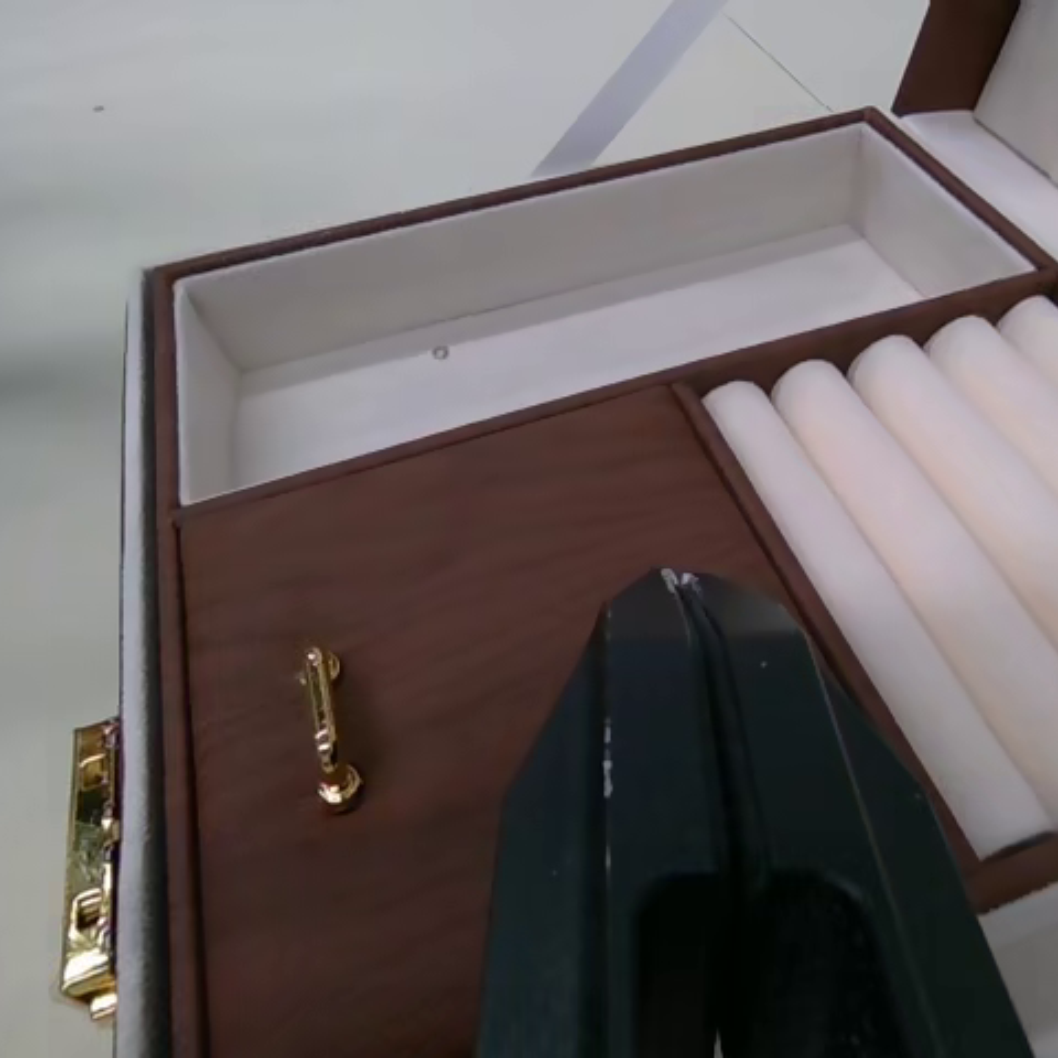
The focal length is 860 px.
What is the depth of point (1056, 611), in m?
0.114
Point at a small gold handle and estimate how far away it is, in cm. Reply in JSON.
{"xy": [340, 781], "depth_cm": 9.6}
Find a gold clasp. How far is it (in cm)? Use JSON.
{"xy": [87, 964], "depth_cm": 9.6}
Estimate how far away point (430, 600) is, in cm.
11.3
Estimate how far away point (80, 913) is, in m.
0.101
